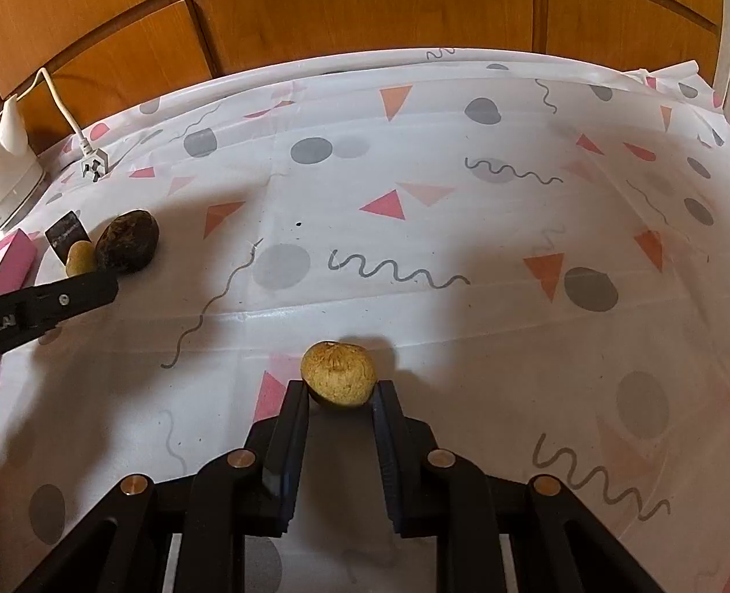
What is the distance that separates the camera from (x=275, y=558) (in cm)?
9.2

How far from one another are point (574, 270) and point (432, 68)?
28.1 centimetres

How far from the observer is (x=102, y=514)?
1.93 inches

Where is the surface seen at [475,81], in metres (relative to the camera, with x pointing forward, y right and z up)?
(0.245, 0.095, 0.177)

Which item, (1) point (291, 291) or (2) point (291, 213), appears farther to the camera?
(2) point (291, 213)

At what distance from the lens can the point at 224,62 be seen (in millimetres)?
326

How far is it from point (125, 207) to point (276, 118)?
5.63 inches

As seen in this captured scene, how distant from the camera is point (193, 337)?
0.15m

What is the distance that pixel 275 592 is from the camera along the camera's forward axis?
84 millimetres

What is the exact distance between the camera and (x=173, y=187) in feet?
0.79

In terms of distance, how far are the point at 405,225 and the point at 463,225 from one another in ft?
0.10

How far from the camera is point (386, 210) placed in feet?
0.65

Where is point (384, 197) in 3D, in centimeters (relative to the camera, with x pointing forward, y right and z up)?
(20.4, 1.2, 5.8)

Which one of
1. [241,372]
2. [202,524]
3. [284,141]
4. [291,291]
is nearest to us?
[202,524]

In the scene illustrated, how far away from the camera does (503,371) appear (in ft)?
0.43

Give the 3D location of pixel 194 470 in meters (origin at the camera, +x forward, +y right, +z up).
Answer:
(0.112, -0.064, -0.067)

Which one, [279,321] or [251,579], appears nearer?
[251,579]

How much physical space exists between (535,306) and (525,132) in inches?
6.55

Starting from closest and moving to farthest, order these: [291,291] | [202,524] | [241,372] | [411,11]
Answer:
[202,524]
[241,372]
[291,291]
[411,11]

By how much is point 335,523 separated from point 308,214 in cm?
16.1

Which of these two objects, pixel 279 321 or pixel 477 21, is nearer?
pixel 279 321

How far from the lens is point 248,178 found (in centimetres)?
23.2
